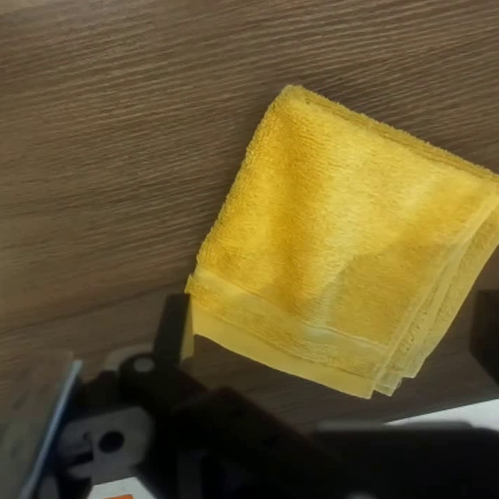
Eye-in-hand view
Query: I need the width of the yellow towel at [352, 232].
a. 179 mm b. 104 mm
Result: a. 179 mm
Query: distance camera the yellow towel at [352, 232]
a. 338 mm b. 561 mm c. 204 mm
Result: a. 338 mm
